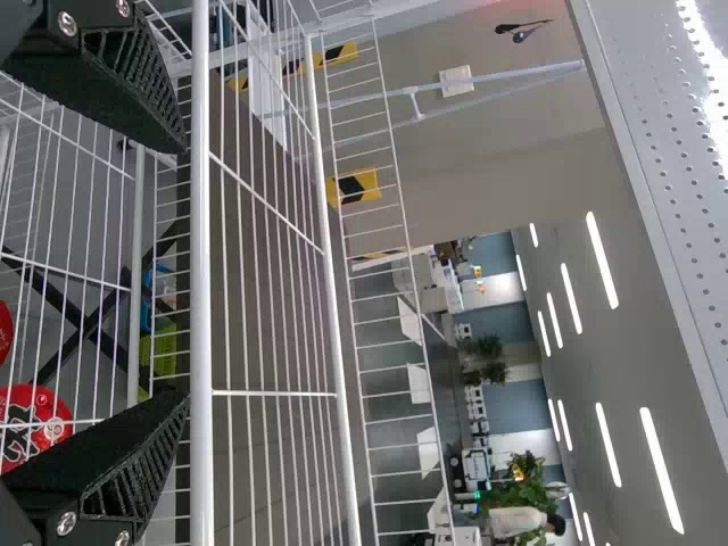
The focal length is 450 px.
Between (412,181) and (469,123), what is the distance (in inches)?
11.73

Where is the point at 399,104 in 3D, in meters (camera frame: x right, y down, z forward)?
(0.122, -0.663, 1.781)

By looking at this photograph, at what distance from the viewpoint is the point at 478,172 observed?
1.707 meters

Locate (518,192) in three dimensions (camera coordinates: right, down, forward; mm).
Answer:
(636, -332, 1911)

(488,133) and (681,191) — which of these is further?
(488,133)

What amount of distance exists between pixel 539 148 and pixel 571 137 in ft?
0.357

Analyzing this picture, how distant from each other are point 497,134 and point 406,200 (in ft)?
1.439

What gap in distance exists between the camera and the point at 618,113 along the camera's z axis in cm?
49.3

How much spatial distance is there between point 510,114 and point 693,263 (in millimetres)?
1330

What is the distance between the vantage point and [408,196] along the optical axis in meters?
1.816

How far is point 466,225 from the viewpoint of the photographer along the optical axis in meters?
2.191

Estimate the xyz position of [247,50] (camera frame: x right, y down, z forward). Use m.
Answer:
(-0.184, -0.333, 0.673)

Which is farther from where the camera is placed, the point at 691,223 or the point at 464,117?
the point at 464,117

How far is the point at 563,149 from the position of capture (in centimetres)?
162.4

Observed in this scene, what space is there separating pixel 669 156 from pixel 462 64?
57.26 inches

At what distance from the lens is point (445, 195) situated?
1.851 m

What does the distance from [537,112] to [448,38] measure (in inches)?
20.14

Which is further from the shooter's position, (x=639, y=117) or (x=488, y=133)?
(x=488, y=133)

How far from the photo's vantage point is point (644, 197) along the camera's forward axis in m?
0.463

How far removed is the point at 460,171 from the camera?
1.677 meters

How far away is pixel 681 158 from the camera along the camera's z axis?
0.464 meters
